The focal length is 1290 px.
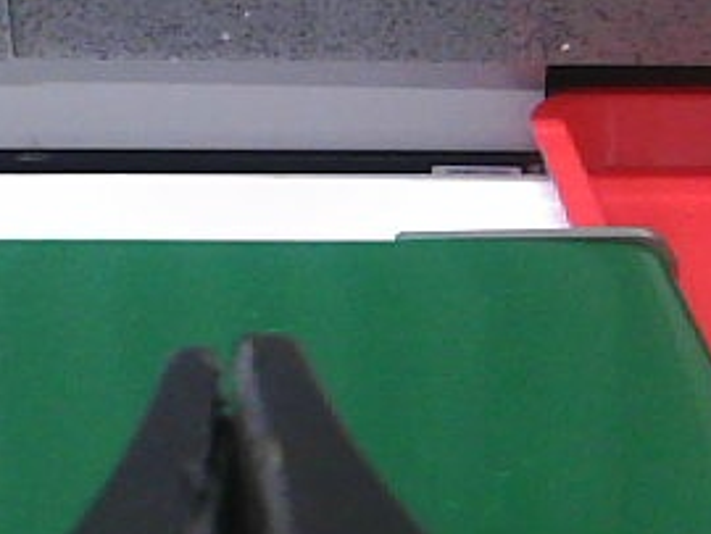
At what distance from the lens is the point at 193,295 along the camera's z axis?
1.172 ft

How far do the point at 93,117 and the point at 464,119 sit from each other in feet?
0.53

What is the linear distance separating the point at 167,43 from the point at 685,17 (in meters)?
0.21

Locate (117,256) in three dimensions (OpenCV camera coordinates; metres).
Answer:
(-0.069, -0.003, 0.372)

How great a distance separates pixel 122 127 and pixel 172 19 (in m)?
0.07

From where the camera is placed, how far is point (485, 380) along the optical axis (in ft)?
1.08

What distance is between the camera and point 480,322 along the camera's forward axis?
350 millimetres

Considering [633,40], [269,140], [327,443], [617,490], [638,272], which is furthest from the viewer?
[269,140]

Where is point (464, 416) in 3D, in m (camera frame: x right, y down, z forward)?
(0.025, 0.034, 0.316)

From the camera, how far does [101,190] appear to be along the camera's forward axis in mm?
551

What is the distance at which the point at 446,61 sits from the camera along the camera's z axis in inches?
20.78

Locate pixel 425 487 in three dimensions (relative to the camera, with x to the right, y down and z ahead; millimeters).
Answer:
(15, 47, 295)

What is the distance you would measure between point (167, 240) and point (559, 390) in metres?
0.12

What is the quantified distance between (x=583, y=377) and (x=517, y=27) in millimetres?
224

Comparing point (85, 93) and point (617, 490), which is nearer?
point (617, 490)

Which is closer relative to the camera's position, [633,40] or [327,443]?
[327,443]

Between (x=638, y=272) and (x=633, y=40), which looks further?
(x=633, y=40)

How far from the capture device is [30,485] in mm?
291

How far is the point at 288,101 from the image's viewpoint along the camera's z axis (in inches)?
21.83

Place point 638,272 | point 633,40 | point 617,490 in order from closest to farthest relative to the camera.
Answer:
point 617,490, point 638,272, point 633,40

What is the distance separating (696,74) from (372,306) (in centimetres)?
25.3

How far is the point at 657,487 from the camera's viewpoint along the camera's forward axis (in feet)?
0.98

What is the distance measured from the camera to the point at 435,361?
1.097 feet
